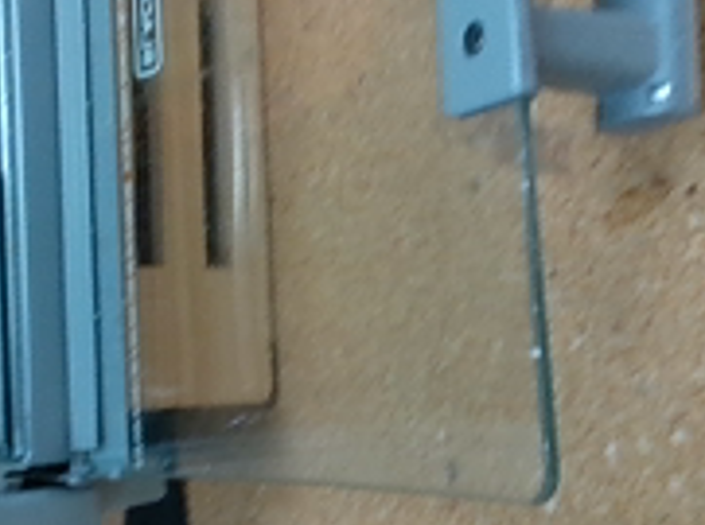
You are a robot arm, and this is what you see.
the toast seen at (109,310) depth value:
Not in view
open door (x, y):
(387,258)
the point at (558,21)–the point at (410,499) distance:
15.4 centimeters
